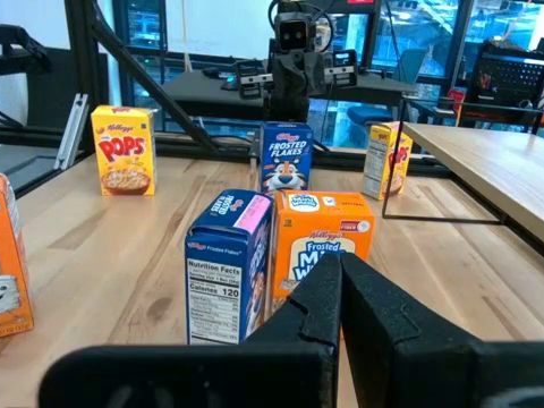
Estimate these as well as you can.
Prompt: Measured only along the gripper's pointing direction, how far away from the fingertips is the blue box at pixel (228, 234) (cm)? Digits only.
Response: 11.1

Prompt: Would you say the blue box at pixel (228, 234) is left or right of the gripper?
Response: left

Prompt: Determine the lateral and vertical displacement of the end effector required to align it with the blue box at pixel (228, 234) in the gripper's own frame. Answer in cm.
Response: left 6.0, down 4.1

